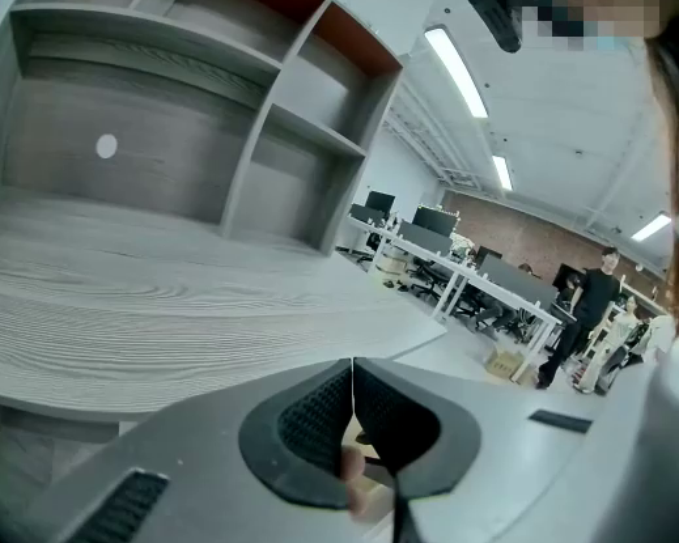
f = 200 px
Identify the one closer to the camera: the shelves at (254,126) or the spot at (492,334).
the shelves at (254,126)
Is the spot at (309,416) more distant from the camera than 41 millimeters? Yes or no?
yes
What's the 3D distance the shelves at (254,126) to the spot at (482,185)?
527 centimeters
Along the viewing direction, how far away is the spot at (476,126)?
199 centimeters
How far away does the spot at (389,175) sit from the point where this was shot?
382 centimeters
